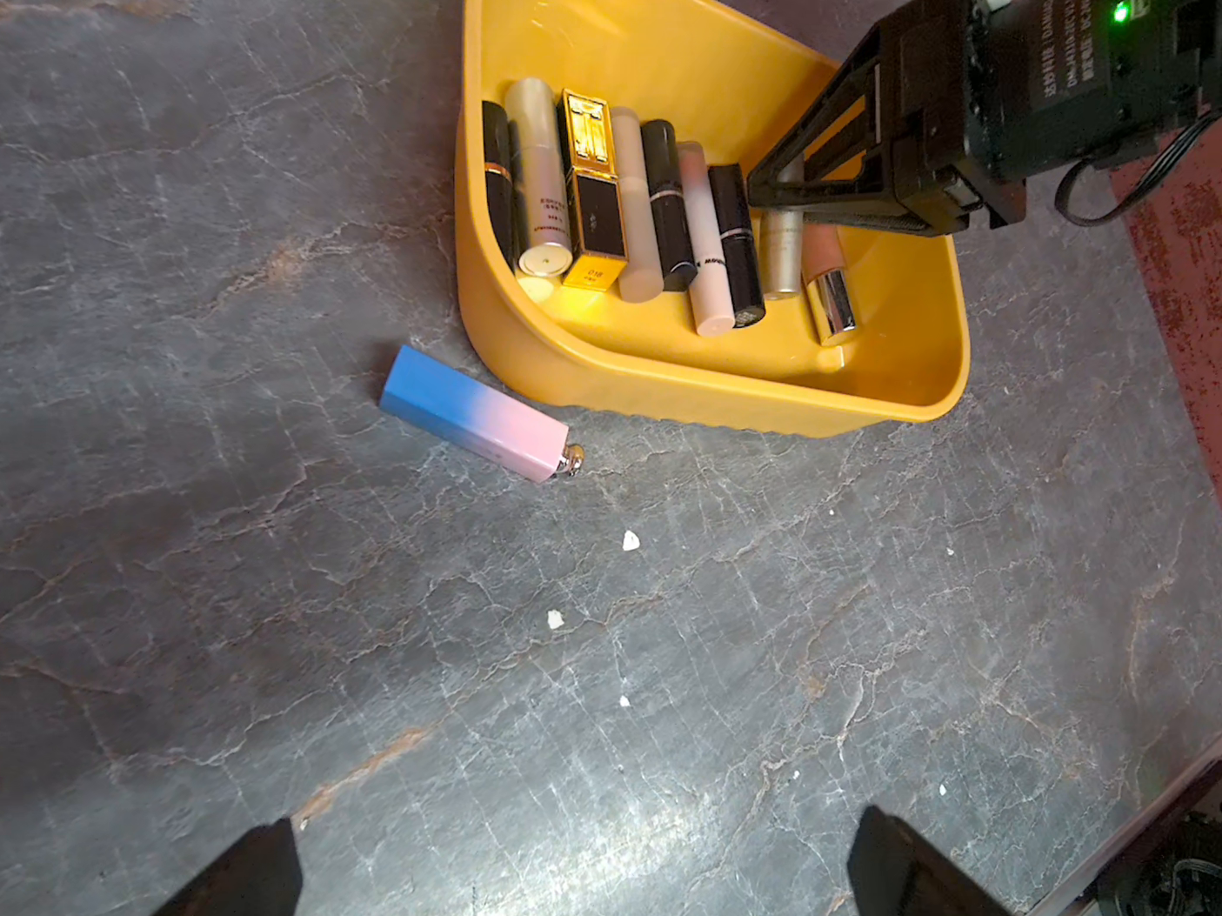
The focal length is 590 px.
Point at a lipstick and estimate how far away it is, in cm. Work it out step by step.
Position in the image: (677, 263)
Edges: (654, 120), (682, 292)
Size in pixels = √((682 − 654)² + (292 − 120)²) = 174 px
Physical size ≈ 8.0 cm
Distance = focal length × physical size ÷ size in pixels = 590 × 8.0 ÷ 174 = 27.1 cm
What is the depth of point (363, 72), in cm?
24.8
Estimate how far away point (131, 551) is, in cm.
18.4
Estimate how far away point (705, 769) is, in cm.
25.4
